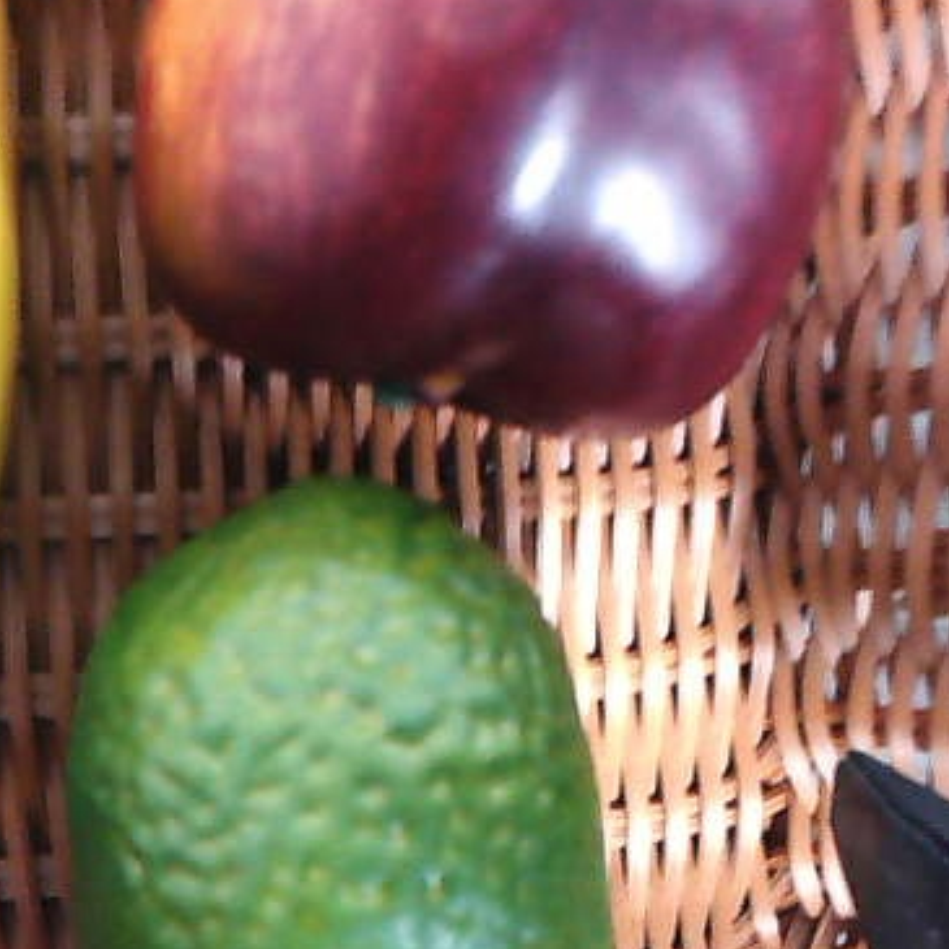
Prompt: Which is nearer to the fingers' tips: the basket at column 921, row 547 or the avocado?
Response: The avocado.

